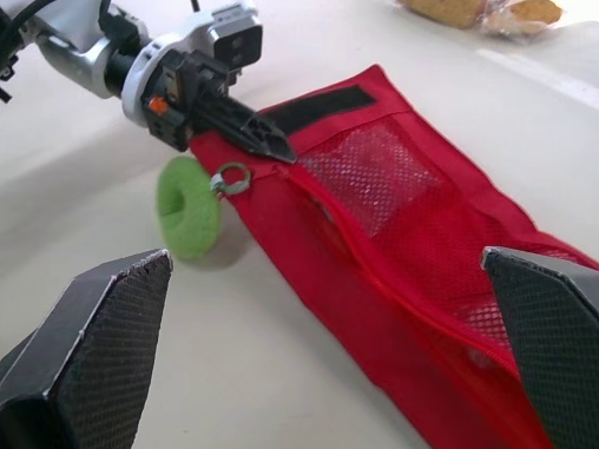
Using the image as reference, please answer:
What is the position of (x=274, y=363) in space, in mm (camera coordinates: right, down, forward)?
(-15, 79, 258)

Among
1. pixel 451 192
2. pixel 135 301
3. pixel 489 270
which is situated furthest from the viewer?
pixel 451 192

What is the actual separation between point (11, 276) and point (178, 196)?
0.416 feet

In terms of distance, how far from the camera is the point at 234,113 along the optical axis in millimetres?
304

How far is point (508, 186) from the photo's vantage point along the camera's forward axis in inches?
14.15

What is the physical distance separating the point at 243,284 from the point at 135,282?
0.708 ft

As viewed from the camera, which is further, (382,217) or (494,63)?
(494,63)

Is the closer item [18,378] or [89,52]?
[18,378]

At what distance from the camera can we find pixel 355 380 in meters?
0.25

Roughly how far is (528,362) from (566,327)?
1.5 cm

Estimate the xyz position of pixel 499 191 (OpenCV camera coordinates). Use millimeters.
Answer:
(149, -24, 346)

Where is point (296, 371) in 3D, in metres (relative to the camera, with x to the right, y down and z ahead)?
(-0.002, 0.083, 0.255)

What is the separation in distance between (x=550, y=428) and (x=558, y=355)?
1.4 centimetres

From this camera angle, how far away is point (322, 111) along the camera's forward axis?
0.36m

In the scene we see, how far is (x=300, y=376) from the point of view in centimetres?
25.3

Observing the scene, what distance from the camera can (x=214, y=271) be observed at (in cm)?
29.9

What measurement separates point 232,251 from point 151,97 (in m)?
0.12

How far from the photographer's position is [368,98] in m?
0.38

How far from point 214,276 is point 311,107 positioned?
0.15 metres

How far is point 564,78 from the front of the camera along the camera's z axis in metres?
0.50

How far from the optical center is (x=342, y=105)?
368 millimetres

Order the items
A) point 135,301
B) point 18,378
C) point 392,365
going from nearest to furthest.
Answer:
point 18,378
point 135,301
point 392,365

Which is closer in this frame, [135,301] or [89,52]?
[135,301]
